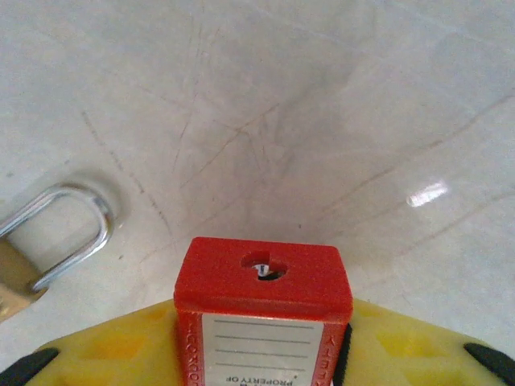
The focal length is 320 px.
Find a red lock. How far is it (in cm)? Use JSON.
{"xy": [265, 307], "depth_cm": 6.8}
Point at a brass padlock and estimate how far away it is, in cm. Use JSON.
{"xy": [24, 285], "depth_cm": 11.0}
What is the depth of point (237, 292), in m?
0.068
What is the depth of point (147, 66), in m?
0.083
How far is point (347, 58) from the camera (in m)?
0.077
